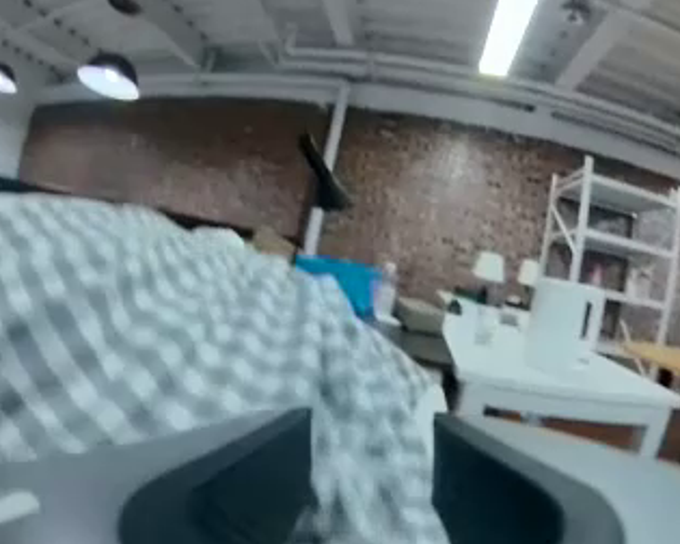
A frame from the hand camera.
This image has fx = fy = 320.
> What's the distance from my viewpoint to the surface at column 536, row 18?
About 71.0 inches.
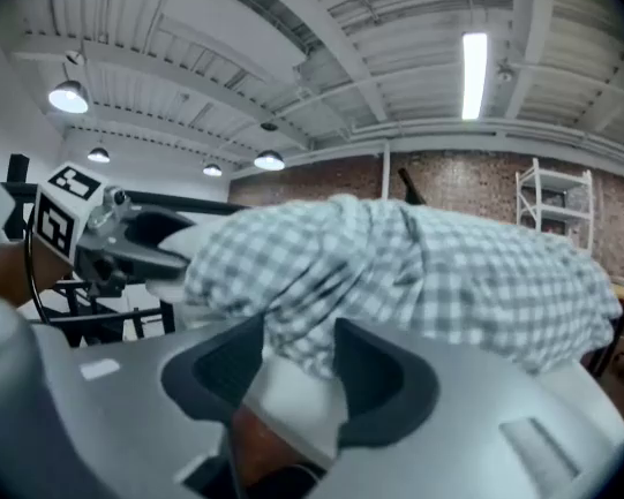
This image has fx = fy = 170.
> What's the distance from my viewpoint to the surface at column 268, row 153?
About 100.9 inches.
